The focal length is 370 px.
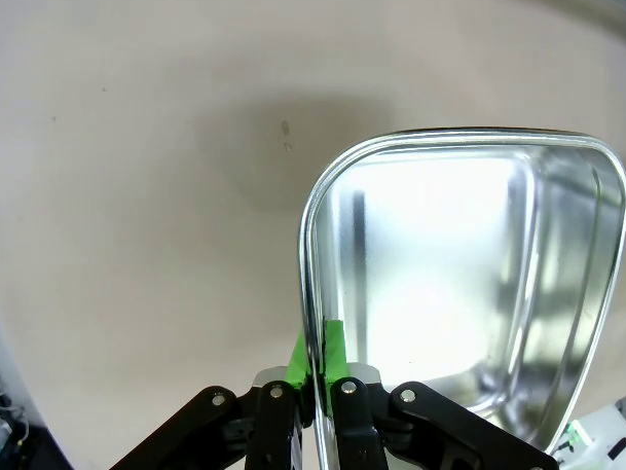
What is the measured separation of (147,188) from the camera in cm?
27.0

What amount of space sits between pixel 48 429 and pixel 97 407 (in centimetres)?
10.6

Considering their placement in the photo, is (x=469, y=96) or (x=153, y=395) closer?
(x=469, y=96)

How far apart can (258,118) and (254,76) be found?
3.2 cm

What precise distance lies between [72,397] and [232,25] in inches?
15.70

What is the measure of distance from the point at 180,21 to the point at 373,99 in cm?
15.9

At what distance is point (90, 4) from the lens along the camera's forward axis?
21.6 cm

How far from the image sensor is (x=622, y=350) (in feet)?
1.37

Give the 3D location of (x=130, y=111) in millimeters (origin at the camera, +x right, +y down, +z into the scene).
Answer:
(-139, -94, 250)

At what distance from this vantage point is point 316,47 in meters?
0.25

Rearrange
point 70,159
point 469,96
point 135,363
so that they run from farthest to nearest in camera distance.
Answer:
point 135,363 → point 469,96 → point 70,159

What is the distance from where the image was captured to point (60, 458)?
3.508ft

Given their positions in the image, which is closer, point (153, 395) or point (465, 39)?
point (465, 39)

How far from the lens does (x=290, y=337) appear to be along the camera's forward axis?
32.7cm

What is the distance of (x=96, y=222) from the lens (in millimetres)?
272

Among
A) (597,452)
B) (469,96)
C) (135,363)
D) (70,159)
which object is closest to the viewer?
(70,159)

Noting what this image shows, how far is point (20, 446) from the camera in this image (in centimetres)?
102.8

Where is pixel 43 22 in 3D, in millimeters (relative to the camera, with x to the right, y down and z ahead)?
(-221, -176, 212)

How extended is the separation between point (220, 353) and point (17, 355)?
0.24 m

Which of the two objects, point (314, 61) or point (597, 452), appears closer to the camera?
point (314, 61)

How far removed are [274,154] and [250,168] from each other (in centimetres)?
2.1

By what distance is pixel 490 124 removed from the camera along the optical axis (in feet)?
0.94

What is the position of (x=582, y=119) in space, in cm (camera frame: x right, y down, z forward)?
(27.2, -11.6, 29.4)
